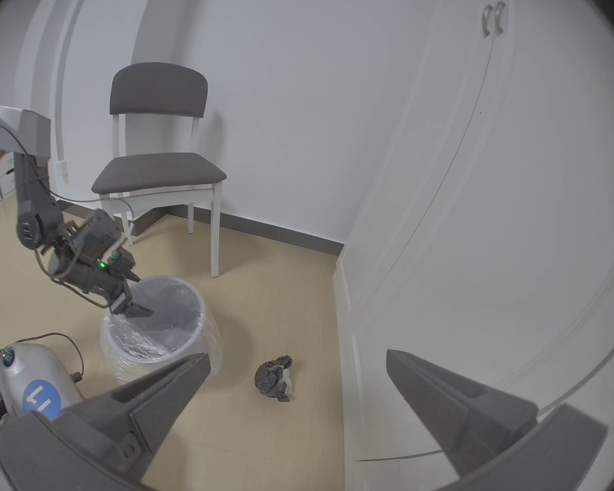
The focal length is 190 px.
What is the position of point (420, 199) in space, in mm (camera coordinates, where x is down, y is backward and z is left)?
(-113, -424, -271)

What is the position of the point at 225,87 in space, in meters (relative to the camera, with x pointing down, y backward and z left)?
(-0.743, -0.704, 0.364)

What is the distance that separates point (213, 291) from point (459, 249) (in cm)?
78.2

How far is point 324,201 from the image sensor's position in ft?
3.324

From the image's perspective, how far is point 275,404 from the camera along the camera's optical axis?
0.439 m

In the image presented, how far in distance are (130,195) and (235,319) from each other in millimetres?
519

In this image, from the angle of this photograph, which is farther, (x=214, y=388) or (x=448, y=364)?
(x=214, y=388)

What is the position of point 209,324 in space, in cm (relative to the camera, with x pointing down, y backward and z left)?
(16.8, -36.0, 20.8)

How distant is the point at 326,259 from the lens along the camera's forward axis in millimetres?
1138

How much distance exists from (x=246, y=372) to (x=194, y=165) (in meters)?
0.685

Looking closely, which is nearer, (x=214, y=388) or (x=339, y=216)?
(x=214, y=388)

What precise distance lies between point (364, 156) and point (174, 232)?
3.480 ft

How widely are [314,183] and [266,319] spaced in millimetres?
683

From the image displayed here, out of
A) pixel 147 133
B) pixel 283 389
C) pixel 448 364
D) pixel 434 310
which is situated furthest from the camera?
pixel 147 133

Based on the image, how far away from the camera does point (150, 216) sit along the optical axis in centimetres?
87.5

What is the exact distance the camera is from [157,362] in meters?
0.250

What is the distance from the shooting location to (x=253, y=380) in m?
0.480

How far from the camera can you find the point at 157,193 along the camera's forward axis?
0.431 meters

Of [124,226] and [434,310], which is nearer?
[434,310]

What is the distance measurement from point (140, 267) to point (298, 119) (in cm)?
96.1

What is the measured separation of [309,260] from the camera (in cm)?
107.9

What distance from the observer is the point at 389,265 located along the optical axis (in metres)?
0.491

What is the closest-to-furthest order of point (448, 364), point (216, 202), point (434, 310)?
point (448, 364) → point (434, 310) → point (216, 202)
